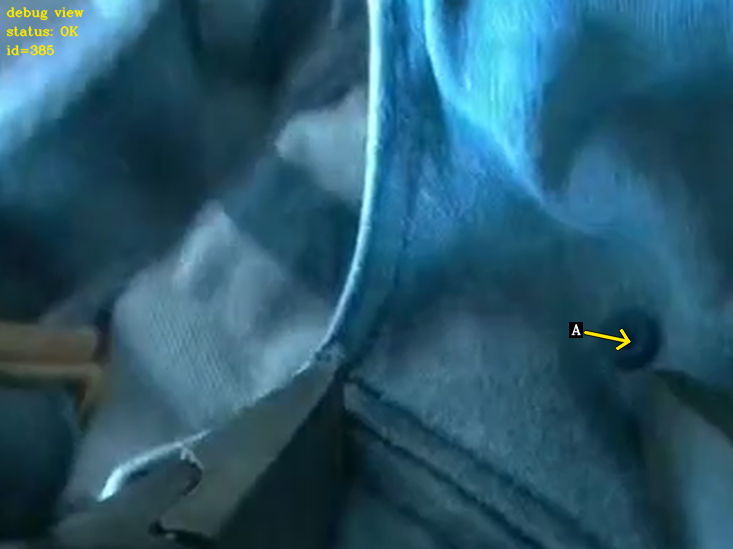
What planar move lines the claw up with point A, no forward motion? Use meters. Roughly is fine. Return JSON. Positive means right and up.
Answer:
{"right_m": 0.02, "up_m": 0.01}
